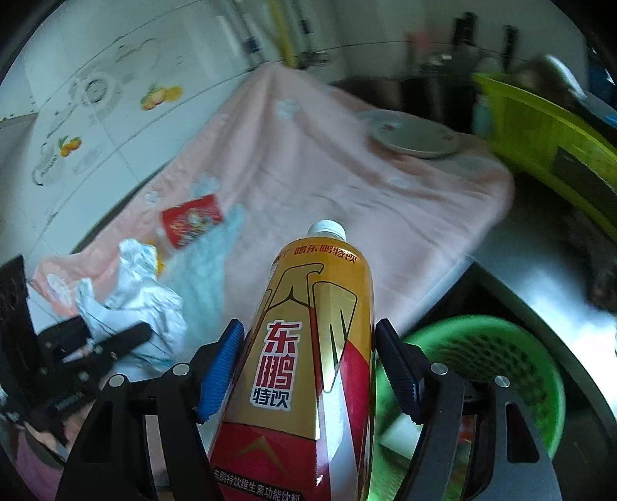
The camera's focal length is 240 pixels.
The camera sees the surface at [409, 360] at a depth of 81 mm.
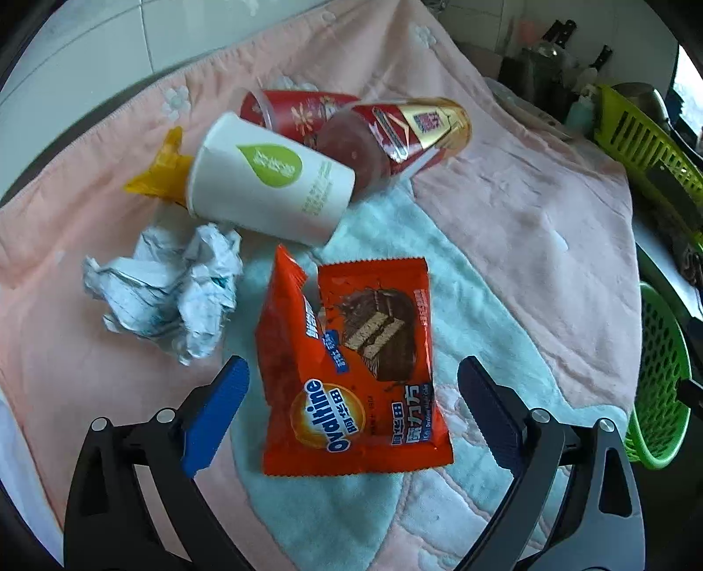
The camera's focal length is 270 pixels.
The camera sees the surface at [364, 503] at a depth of 91 mm.
